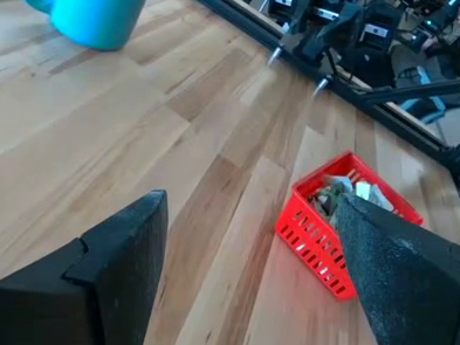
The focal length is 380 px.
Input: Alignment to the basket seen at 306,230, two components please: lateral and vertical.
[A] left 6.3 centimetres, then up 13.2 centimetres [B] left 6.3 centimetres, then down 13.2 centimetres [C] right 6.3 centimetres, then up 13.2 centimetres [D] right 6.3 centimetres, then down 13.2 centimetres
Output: D
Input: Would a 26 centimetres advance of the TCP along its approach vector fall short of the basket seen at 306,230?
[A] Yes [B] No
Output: B
